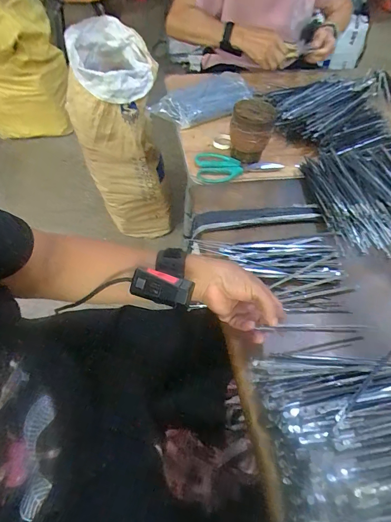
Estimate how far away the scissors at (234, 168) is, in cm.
70.1
